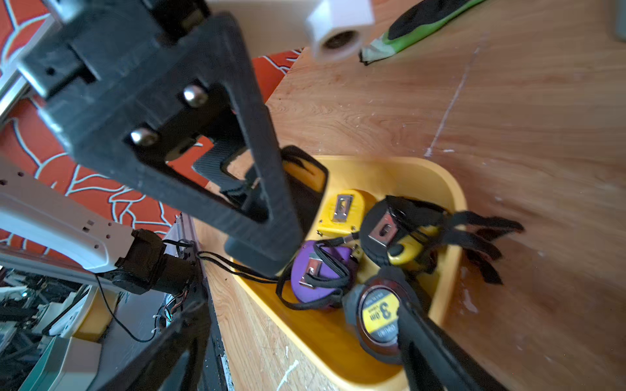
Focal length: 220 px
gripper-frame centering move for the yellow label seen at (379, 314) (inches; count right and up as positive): (2, -2)
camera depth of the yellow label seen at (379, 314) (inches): 6
